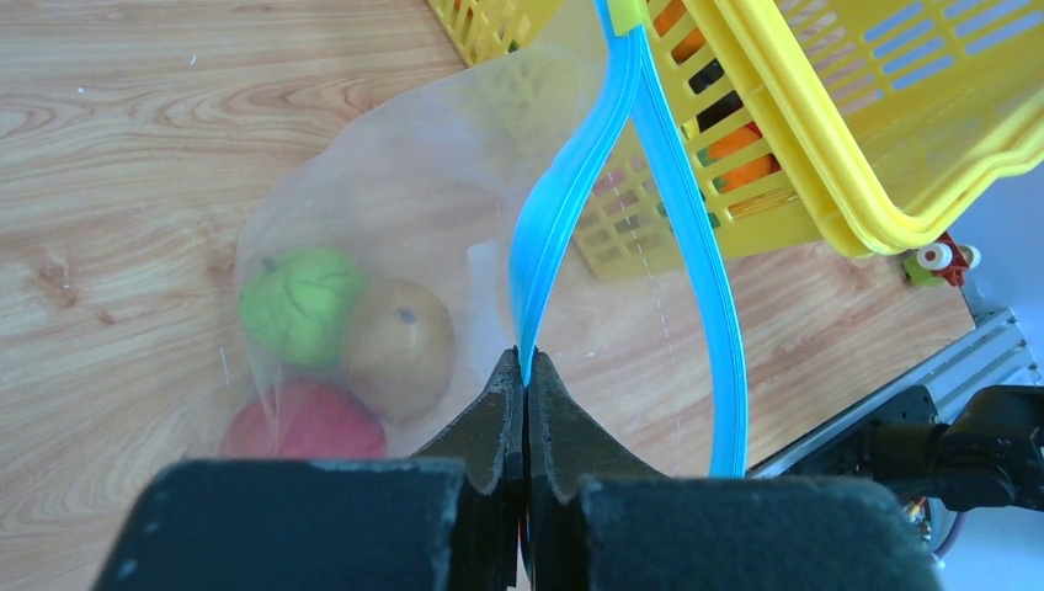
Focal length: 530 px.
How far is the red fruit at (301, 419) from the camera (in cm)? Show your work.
True size ≈ 8.1 cm
Edges: (234, 419), (377, 419)
Size in pixels = 377 − 234 = 143 px
Depth = focal length × true size ÷ size in pixels = 530 × 8.1 ÷ 143 = 30.0 cm
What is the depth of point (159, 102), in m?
0.327
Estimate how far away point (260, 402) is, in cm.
31.6
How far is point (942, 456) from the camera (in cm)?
41.1
